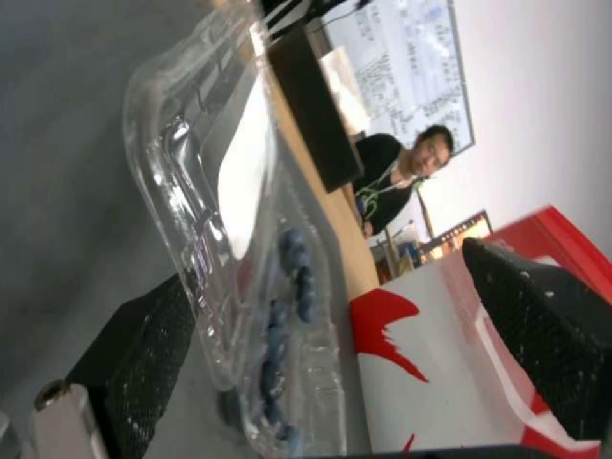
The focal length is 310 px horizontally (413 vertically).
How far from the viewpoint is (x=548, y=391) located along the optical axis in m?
0.081

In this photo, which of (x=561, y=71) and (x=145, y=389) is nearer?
(x=145, y=389)

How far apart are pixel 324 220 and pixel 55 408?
0.456 m

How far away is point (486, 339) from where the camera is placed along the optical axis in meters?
0.308

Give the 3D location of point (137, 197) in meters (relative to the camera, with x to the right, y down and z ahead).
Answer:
(-0.086, -0.014, 0.160)

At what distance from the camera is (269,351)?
206 mm

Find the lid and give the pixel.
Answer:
[210, 165]

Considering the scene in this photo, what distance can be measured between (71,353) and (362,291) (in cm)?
54.6

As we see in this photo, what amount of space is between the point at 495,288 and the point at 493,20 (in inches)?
112.46

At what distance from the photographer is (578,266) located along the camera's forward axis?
32.5 centimetres

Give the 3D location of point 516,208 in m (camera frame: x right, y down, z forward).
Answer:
(2.181, -0.190, 3.198)

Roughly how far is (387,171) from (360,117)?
142.5cm

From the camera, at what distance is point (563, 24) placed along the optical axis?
237.5 centimetres

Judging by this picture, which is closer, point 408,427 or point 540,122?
point 408,427

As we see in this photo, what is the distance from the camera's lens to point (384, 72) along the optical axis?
2.395 m

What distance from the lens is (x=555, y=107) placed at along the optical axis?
2697mm

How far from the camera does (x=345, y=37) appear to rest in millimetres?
2231

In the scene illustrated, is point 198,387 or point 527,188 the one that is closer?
point 198,387
